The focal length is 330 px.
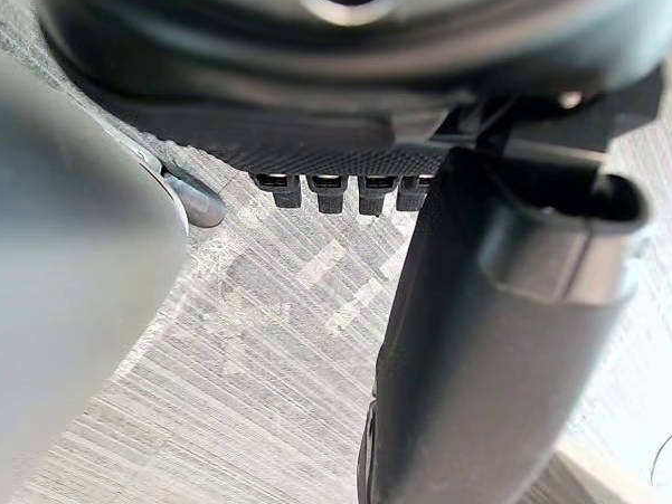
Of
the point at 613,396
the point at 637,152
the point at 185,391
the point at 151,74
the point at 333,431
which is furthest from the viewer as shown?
the point at 613,396

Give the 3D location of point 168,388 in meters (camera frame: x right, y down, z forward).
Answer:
(-0.311, 0.255, 0.630)

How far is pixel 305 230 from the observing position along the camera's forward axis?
65.1 centimetres

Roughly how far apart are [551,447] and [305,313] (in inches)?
25.24

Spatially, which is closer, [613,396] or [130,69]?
[130,69]

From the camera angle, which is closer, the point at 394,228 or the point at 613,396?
the point at 394,228

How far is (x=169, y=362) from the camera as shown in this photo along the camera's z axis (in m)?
0.62

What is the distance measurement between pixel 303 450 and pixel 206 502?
8.79 inches

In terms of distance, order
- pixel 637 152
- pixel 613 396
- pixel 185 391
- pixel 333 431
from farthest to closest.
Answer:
pixel 613 396
pixel 637 152
pixel 333 431
pixel 185 391

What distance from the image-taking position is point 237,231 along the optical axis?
23.97 inches

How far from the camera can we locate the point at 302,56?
0.142ft

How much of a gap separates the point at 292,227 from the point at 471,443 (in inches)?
23.46

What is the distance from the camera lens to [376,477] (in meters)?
0.08

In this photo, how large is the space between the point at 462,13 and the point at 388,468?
3.41 inches

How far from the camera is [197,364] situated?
63.6 cm

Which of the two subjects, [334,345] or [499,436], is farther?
[334,345]

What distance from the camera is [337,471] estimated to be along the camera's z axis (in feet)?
2.60

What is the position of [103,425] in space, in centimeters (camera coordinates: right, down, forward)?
(-41.8, 31.2, 60.7)

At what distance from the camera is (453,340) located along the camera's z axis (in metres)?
0.05

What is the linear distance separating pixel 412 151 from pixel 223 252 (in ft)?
1.93

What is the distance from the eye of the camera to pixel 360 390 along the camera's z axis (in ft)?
2.52

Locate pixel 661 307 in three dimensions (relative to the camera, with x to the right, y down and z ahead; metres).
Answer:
(1.139, 0.195, 1.113)
